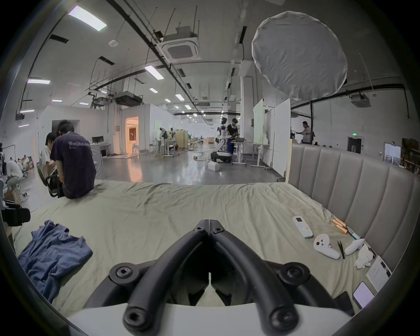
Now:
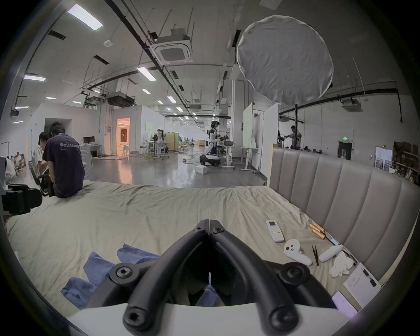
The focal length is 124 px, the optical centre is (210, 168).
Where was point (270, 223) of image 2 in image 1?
[297, 219]
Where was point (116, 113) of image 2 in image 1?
[124, 113]
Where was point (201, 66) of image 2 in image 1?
[208, 63]
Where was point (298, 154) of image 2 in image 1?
[319, 149]
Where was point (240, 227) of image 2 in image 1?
[269, 223]
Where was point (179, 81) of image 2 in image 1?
[187, 79]
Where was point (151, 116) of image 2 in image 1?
[160, 114]
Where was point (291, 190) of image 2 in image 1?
[313, 186]
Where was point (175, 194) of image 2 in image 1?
[195, 192]
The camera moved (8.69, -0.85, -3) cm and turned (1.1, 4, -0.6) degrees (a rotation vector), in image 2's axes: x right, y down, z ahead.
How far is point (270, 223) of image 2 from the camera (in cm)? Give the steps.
In image 1: (297, 219)
Lens distortion: too large to triangulate
Depth ~ 51.3 cm
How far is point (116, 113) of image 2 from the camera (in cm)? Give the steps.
In image 1: (124, 113)
Lens distortion: too large to triangulate
Depth ~ 560.5 cm
